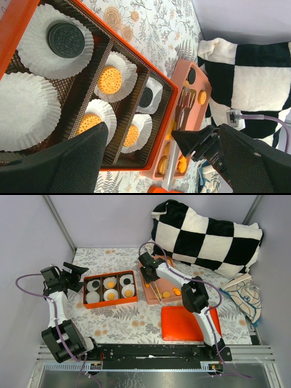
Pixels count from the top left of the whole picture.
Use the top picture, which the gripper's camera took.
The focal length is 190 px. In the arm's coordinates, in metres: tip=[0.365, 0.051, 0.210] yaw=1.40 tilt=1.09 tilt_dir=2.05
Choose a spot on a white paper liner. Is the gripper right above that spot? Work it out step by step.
White paper liner: pixel (15, 110)
Spot straight below the gripper: (49, 92)
Offset right in the picture ≈ -0.035 m
Offset up in the picture ≈ -0.016 m
Picture right, in the arm's axes = (cos(yaw), sin(yaw)) = (cos(1.40), sin(1.40)) = (0.170, 0.985)
Picture up, in the arm's axes = (-sin(yaw), cos(yaw)) = (-0.985, 0.170)
Move = offset right × picture right + offset up × picture up = -0.035 × (0.170, 0.985) + (-0.016) × (-0.985, 0.170) = (0.010, -0.037) m
New position = tip + move = (0.365, 0.051) + (0.010, -0.037) = (0.375, 0.014) m
Length of the move = √(0.010² + (-0.037)²) = 0.038 m
Lined up (within 0.02 m)? 0.038 ≥ 0.02, so no
